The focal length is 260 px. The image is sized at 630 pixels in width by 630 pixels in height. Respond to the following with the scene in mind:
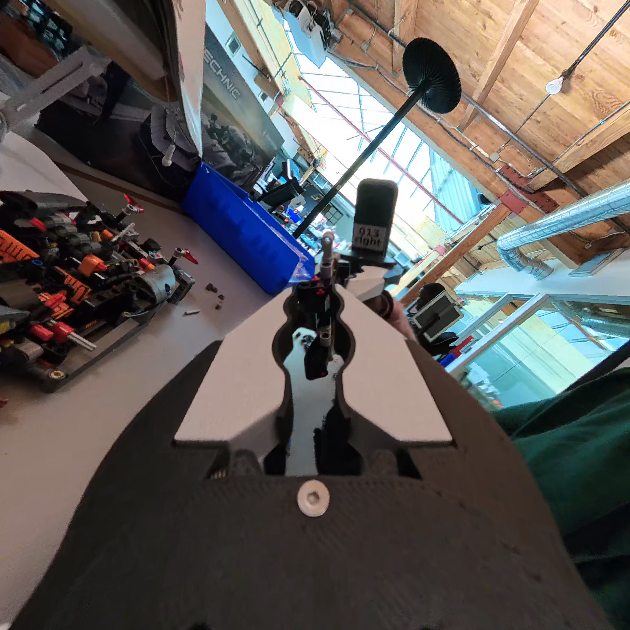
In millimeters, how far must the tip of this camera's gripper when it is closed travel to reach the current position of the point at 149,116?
462

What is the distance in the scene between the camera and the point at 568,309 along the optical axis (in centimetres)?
362.0

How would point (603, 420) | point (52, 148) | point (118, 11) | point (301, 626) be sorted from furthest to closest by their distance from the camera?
point (52, 148)
point (603, 420)
point (118, 11)
point (301, 626)

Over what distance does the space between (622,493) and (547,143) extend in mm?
4384

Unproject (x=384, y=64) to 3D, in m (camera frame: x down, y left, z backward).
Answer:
(-3.604, -1.005, -3.808)

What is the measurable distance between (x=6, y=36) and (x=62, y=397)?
3753 millimetres

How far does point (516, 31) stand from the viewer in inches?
91.51

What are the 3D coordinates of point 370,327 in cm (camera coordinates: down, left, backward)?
(0.5, -2.1, -10.0)

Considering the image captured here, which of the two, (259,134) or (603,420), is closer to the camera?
(603,420)

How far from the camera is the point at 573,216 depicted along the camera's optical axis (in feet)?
8.249

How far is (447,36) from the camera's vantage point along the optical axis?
3.045m

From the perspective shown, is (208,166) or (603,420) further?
(208,166)

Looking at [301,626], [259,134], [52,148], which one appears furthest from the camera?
[259,134]

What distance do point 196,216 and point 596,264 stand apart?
4491 millimetres

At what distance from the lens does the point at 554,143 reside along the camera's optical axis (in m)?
3.031

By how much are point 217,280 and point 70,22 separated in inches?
10.92

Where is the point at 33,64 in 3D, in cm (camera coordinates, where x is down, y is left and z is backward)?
(-209.3, 235.1, -221.1)

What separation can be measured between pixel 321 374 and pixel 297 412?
174 mm

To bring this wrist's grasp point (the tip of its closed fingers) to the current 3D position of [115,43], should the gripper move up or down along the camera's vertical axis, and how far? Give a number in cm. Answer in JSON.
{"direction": "up", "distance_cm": 21.3}

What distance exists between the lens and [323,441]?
11.33 inches

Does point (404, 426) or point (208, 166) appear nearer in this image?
point (404, 426)

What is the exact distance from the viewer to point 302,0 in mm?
3567

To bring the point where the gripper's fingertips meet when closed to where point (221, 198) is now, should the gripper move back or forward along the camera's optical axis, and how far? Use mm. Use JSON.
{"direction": "forward", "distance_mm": 372}

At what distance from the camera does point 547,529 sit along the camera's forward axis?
4.9 cm

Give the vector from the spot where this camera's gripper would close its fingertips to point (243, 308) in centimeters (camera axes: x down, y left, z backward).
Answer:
(0.5, 11.1, -26.0)

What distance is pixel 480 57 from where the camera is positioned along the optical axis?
2.945 metres

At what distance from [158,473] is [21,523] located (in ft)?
0.374
